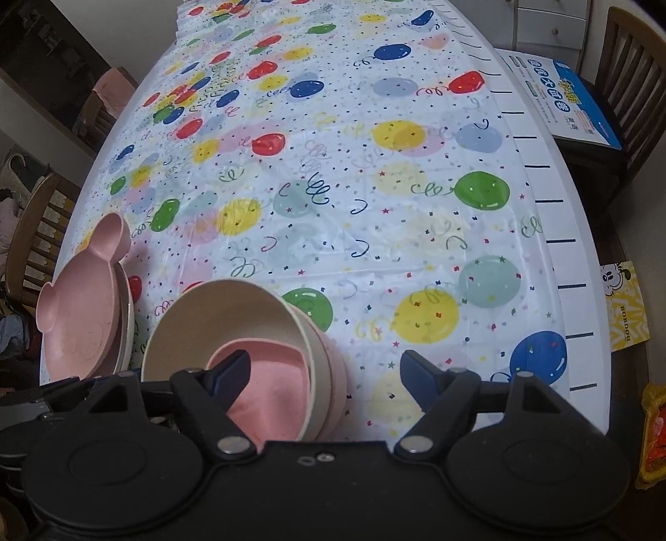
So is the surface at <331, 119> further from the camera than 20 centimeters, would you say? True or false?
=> True.
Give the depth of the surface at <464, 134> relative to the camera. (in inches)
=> 9.9 inches.
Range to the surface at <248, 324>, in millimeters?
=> 182 millimeters.
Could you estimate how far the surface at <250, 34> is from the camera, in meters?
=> 0.488 meters.
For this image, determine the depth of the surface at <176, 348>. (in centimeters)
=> 16.5 centimeters.
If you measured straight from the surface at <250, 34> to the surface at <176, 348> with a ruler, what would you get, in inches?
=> 25.9 inches.
